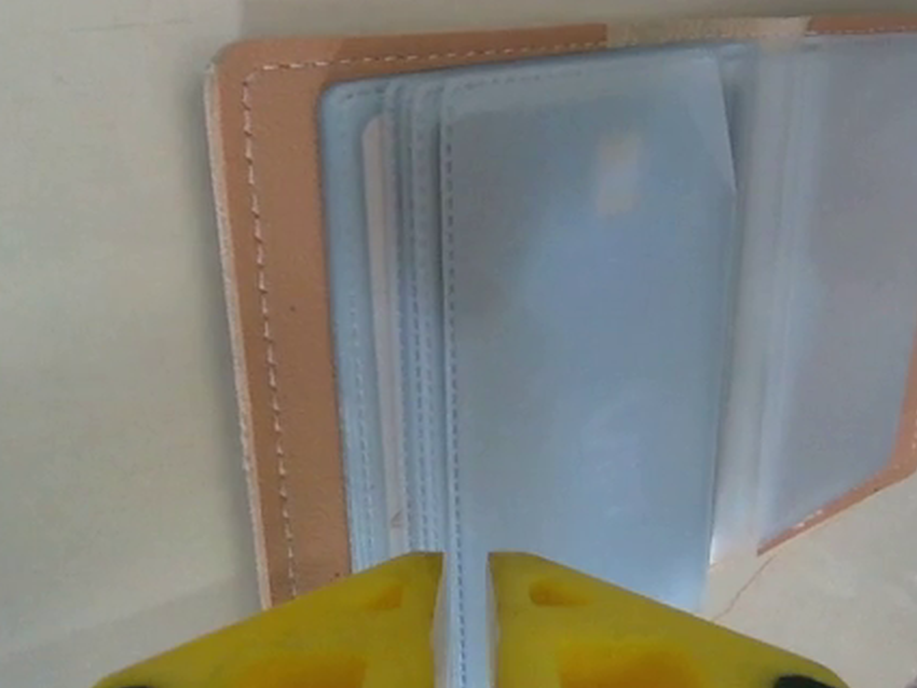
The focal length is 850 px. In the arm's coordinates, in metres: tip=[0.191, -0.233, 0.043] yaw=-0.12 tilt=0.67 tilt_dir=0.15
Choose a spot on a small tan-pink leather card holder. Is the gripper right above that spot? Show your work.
Small tan-pink leather card holder: at (270, 410)
Spot straight below the gripper: (375, 520)
Offset right in the image ≈ -0.011 m
Offset up in the image ≈ 0.017 m
Image right, in the arm's axes = (cos(yaw), sin(yaw)) = (cos(-0.12), sin(-0.12)) = (0.993, -0.120)
Image up, in the arm's axes = (-sin(yaw), cos(yaw)) = (0.120, 0.993)
Move = offset right × image right + offset up × image up = -0.011 × (0.993, -0.120) + 0.017 × (0.120, 0.993) = (-0.009, 0.018) m
Target = tip + move = (0.191, -0.233) + (-0.009, 0.018) = (0.182, -0.215) m
Distance to move = √((-0.009)² + 0.018²) = 0.02012 m
Lined up (within 0.02 m)? 0.02012 ≥ 0.02, so no
